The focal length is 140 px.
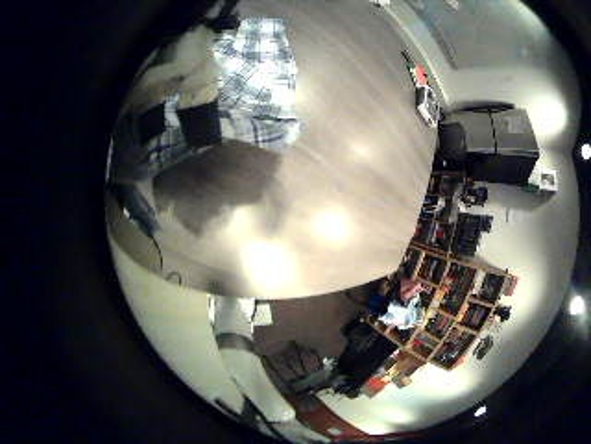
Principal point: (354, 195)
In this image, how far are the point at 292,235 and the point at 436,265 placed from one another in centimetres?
227.0

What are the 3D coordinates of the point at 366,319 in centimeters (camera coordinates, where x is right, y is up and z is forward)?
(18.9, -193.6, 171.0)

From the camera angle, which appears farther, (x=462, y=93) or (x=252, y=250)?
(x=462, y=93)

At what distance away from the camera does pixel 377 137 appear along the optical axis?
0.366m

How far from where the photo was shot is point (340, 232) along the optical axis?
32.1 cm

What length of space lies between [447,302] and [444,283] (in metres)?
0.432

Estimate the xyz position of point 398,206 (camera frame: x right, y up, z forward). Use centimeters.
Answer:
(15.0, -3.7, 46.6)

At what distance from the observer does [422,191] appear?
1.928 feet

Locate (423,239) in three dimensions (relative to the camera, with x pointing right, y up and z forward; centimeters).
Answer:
(110.2, -70.0, 200.8)

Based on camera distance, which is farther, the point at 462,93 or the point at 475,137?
the point at 475,137

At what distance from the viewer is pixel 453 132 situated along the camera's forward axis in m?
1.233

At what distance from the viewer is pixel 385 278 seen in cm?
188.3

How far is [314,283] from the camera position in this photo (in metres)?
0.287

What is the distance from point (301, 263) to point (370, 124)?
37.2 centimetres

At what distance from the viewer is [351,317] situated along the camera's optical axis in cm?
157.4

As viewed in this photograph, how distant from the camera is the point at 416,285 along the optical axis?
3.811 ft

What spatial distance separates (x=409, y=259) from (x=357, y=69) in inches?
92.57

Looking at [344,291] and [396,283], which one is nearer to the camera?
[344,291]

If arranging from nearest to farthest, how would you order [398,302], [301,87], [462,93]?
[301,87] < [398,302] < [462,93]

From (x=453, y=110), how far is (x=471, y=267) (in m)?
2.159

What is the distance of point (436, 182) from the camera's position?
2.092 meters

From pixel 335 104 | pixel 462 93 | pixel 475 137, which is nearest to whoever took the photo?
pixel 335 104

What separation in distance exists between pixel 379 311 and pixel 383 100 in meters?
2.137
